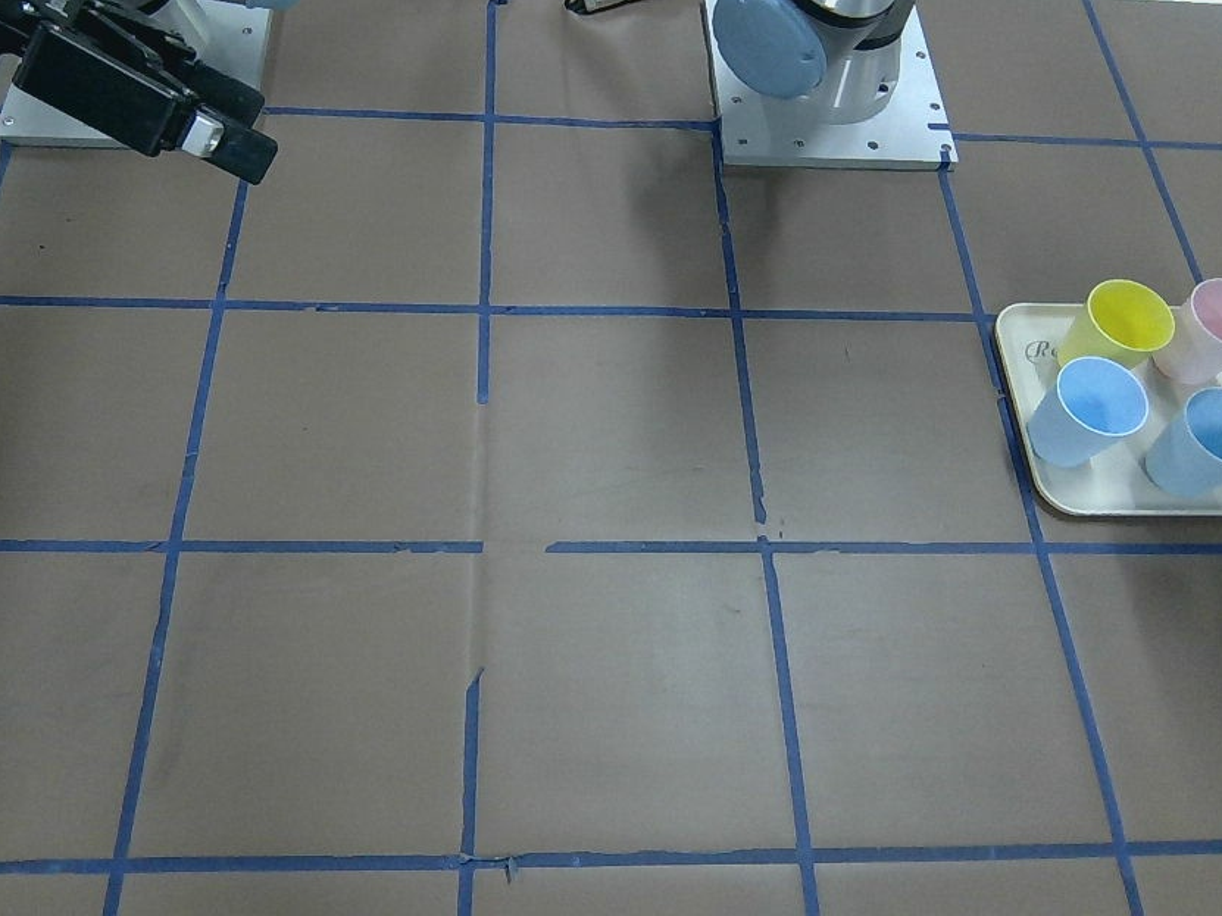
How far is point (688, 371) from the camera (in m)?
0.948
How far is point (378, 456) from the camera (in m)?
0.895
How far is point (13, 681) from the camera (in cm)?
77.8
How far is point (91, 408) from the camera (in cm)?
90.2
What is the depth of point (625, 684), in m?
0.802
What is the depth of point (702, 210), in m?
1.042
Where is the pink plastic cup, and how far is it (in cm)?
(1197, 350), 91.1 cm
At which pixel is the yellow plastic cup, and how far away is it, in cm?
(1122, 321), 94.4 cm
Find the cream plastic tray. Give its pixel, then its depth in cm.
(1128, 397), 86.8 cm
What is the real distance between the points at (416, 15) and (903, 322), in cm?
63.6
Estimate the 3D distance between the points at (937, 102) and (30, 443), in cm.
96.8
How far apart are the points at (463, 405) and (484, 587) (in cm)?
17.0
